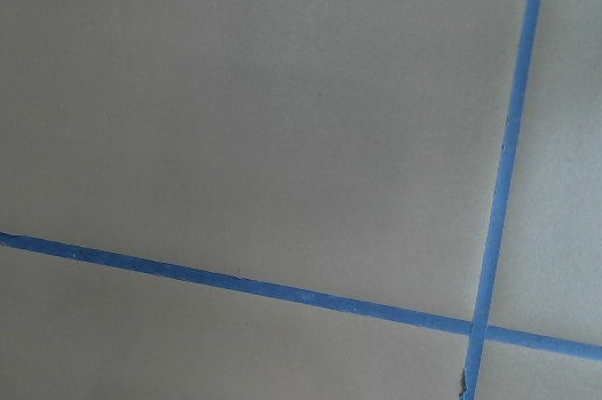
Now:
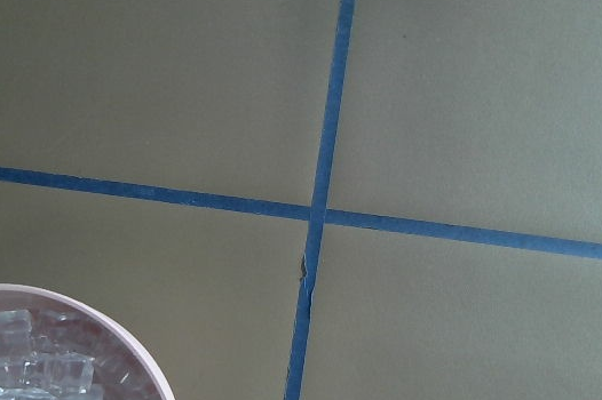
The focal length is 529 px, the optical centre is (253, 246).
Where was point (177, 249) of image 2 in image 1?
[337, 357]
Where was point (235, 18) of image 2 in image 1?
[402, 128]
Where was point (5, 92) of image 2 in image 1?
[163, 184]
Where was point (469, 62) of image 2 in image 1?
out of view
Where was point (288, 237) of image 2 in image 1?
[449, 351]
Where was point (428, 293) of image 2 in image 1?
out of view
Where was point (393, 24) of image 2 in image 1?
[557, 146]
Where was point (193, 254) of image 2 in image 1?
[353, 363]
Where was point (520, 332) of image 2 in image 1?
out of view
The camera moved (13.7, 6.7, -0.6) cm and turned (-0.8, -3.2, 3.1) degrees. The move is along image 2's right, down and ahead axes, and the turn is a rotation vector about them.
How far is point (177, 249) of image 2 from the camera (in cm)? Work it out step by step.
Same point in image 1: (337, 357)
Lens distortion: small
Without the rotation = (337, 357) rotated by (0.8, 3.2, -3.1) degrees = (373, 345)
Shift in x = 373 - 177 = 196 px
Pixels from centre = 373 - 253 = 120 px
Depth = (focal length * move right - pixels from centre * move ahead) / shift = (529 * 13.7 - 120 * (-0.6)) / 196 = (7247.3 - (-72)) / 196 = 7319.3 / 196 = 37.3 cm
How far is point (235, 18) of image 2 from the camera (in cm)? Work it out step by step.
Same point in image 1: (402, 128)
Lens distortion: small
Without the rotation = (402, 128) rotated by (0.8, 3.2, -3.1) degrees = (428, 109)
Shift in x = 428 - 235 = 193 px
Pixels from centre = 428 - 253 = 175 px
Depth = (focal length * move right - pixels from centre * move ahead) / shift = (529 * 13.7 - 175 * (-0.6)) / 193 = (7247.3 - (-105)) / 193 = 7352.3 / 193 = 38.1 cm
